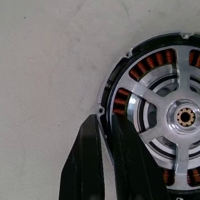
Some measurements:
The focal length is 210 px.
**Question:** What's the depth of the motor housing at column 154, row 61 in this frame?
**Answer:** 0.11 m.

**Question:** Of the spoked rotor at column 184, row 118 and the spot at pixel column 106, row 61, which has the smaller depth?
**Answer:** The spoked rotor at column 184, row 118.

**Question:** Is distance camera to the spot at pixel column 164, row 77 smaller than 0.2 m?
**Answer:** Yep.

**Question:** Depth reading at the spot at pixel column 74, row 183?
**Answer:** 0.06 m.

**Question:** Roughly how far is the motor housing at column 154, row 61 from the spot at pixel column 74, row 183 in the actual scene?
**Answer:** 0.08 m.

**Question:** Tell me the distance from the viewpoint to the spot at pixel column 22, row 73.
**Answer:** 0.13 m.

